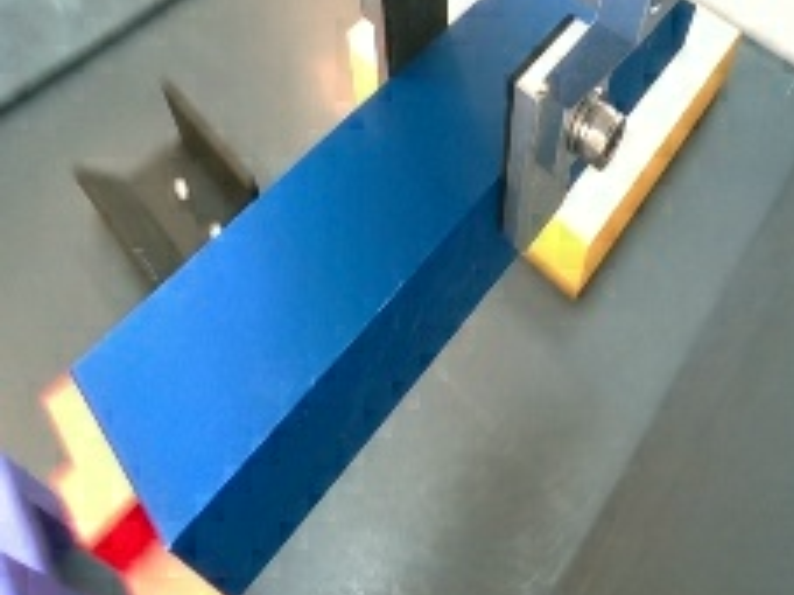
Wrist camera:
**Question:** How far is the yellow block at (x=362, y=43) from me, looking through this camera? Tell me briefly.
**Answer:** Its depth is about 17.0 inches.

